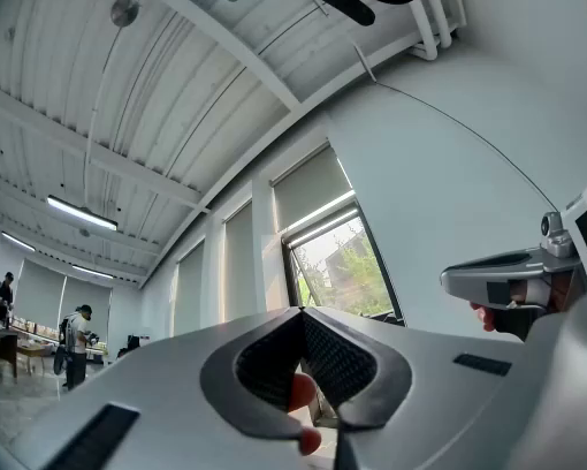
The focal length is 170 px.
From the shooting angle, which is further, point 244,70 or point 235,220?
point 235,220

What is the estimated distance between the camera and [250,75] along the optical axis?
107.1cm

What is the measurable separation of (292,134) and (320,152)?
12.47 inches

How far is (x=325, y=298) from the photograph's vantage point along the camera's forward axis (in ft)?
4.614

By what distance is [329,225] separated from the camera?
1.272m

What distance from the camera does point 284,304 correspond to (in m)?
1.177

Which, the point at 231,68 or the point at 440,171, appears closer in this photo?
the point at 440,171

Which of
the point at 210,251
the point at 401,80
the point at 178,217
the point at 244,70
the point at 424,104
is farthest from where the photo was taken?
the point at 178,217

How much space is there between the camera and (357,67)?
3.050 ft

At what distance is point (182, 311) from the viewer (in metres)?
2.420

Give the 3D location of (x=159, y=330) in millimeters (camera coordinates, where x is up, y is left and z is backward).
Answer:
(-1869, 2598, -2724)

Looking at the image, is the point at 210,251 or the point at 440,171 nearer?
the point at 440,171

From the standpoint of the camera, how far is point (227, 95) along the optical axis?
1180 mm

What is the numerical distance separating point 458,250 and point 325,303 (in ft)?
3.554

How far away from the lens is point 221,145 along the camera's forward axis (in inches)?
63.51

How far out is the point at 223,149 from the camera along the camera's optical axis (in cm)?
165.3

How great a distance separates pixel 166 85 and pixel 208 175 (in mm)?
1082

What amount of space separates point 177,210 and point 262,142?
1.726 meters

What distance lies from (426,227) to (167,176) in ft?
8.161

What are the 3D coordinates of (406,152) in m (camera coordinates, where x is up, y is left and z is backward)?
(0.440, -0.610, -0.766)

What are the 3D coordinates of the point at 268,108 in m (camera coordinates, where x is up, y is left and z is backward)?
(1.148, 0.241, -1.355)

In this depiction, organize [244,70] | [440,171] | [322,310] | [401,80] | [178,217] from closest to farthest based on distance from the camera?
1. [322,310]
2. [440,171]
3. [401,80]
4. [244,70]
5. [178,217]

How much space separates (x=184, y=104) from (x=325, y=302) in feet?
6.925
